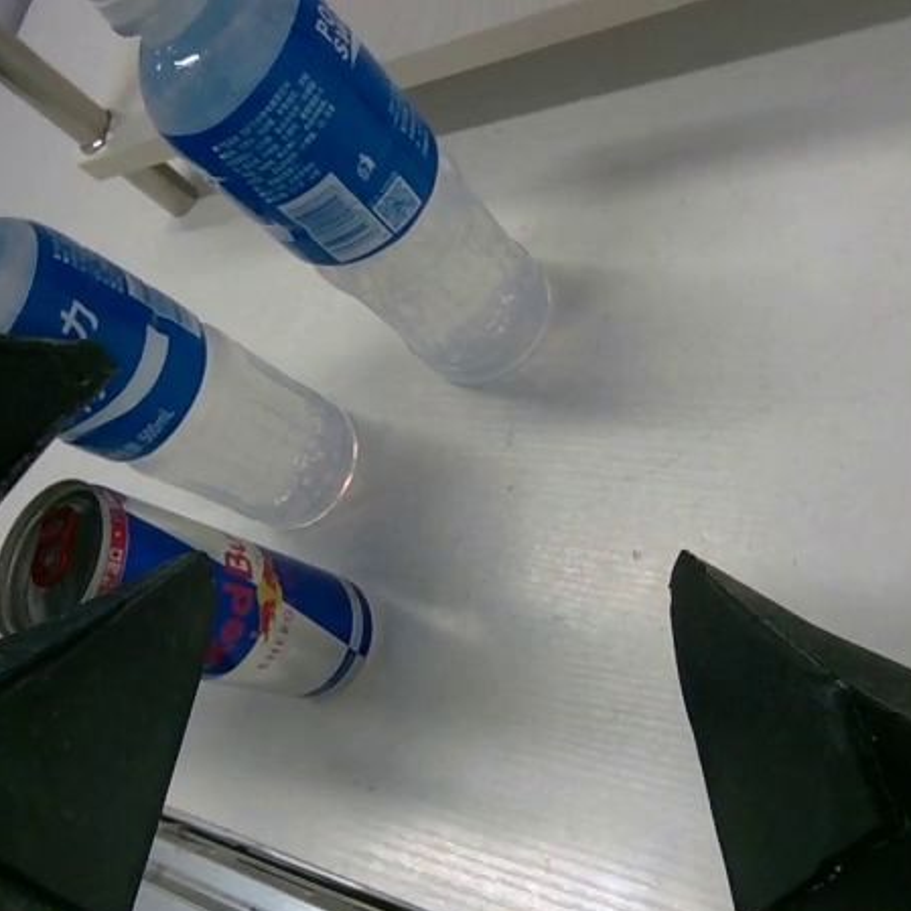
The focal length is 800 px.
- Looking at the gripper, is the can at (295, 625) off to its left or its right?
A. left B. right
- A.
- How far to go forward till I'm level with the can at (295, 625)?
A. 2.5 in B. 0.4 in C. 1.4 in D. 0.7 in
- A.
